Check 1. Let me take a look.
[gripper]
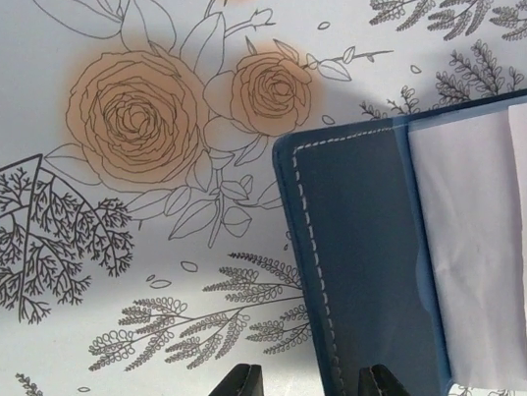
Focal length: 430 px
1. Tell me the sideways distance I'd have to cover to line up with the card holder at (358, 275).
Right: 12 mm.
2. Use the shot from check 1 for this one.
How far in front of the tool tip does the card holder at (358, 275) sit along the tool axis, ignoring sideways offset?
27 mm.
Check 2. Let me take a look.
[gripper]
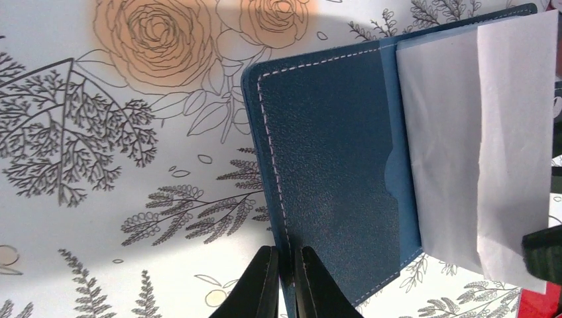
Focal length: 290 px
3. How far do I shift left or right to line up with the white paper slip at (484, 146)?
Right: 68 mm.
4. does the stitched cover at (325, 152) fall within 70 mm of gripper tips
Yes.
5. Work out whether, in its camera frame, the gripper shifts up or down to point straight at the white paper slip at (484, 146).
Up.
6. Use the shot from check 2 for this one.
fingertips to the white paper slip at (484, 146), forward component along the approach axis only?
21 mm.
